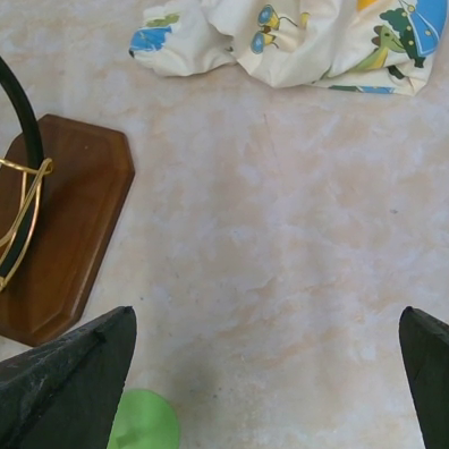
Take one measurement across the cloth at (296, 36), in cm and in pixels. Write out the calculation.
Real span ≈ 28.1 cm
Opposite edges: (134, 36), (440, 36)
Span in pixels = 440 − 134 = 306 px
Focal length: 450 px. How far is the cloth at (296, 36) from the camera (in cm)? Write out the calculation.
Distance from the camera = focal length × real span ÷ span in pixels = 450 × 28.1 ÷ 306 = 41.3 cm
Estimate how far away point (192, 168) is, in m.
0.421
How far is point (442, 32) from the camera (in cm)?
41.3
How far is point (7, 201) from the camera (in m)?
0.426
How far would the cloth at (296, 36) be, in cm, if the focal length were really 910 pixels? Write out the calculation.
Distance from the camera = focal length × real span ÷ span in pixels = 910 × 28.1 ÷ 306 = 83.6 cm
